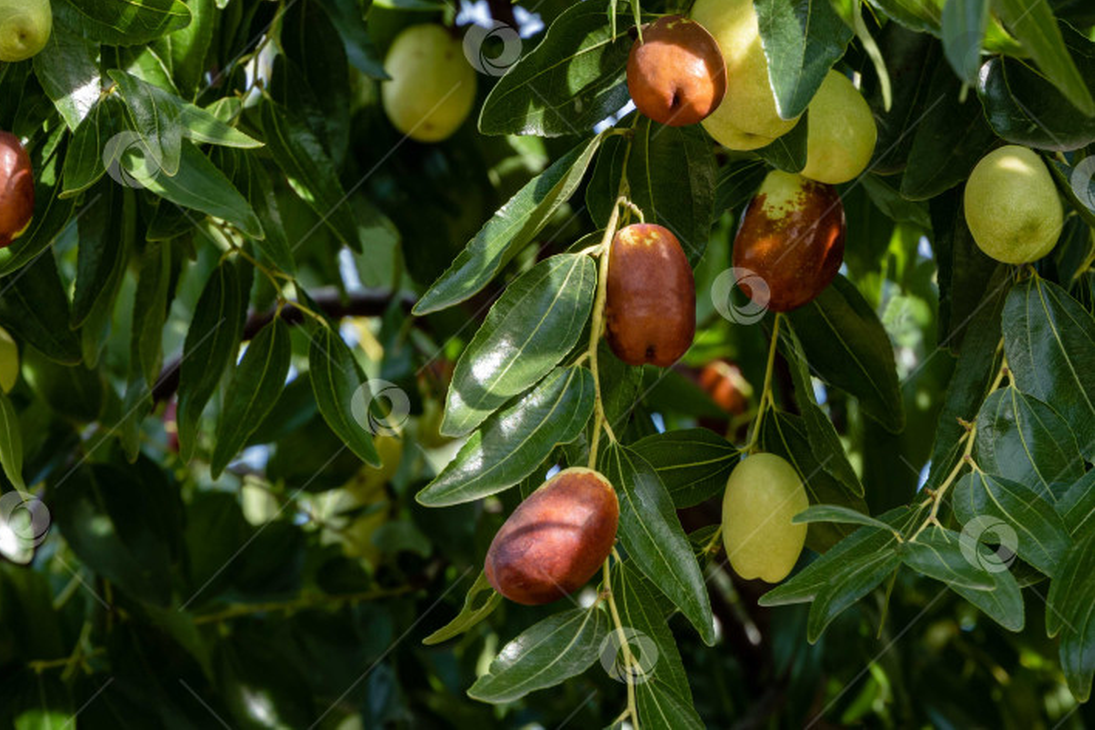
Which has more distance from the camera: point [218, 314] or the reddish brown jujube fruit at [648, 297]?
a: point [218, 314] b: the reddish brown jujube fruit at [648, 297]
a: point [218, 314]
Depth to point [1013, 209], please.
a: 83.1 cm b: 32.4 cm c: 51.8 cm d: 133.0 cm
c: 51.8 cm
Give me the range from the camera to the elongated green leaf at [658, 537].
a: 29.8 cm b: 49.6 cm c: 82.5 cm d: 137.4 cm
b: 49.6 cm
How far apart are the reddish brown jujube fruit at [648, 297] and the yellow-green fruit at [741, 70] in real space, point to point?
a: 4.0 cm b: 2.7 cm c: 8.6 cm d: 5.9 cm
d: 5.9 cm
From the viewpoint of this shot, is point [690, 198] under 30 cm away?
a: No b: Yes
a: No
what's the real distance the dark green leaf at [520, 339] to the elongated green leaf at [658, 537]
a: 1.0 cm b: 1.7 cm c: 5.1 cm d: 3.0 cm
c: 5.1 cm
